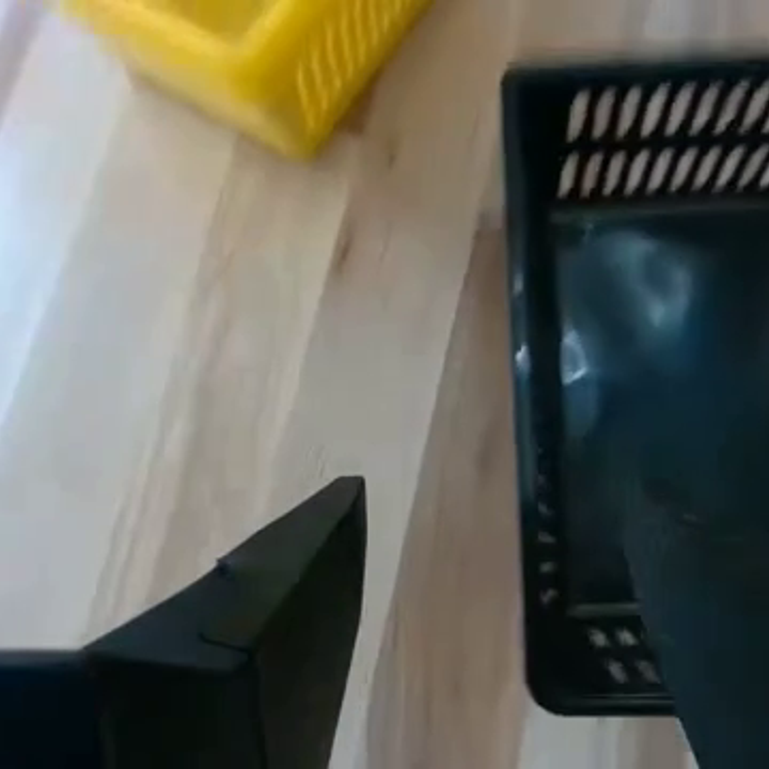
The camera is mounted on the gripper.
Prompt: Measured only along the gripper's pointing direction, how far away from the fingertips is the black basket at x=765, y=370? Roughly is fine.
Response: 0.10m.

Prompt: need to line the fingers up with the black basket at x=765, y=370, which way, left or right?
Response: Right.

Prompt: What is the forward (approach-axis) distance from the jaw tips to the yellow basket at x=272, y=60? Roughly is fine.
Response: 0.11m.

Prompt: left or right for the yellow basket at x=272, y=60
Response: Left.

